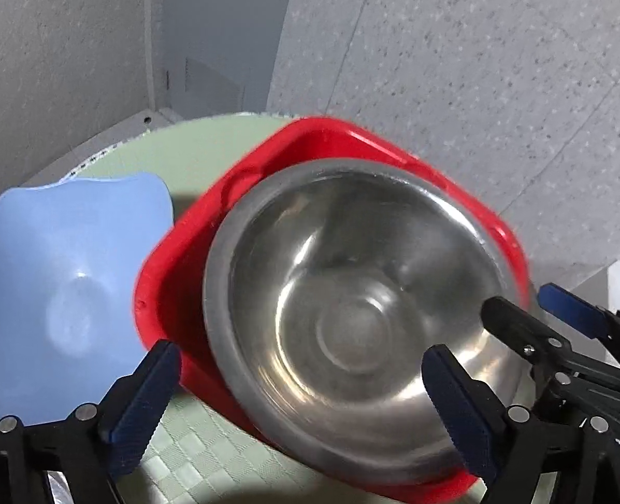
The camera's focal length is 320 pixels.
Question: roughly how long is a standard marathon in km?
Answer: About 42.2 km

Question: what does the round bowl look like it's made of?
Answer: It looks like stainless steel or a similar shiny metal.

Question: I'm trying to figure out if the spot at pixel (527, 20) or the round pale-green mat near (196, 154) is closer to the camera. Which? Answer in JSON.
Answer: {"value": "round pale-green mat near (196, 154)"}

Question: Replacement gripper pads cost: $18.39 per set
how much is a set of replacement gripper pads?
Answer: A set of replacement gripper pads costs $18.39.

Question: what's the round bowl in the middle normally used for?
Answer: A bowl like that is normally used for mixing, holding or serving food.

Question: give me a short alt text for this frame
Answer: A shiny round bowl sits inside a red container next to a light blue dish on a pale green surface, with black gripper fingers in the foreground.

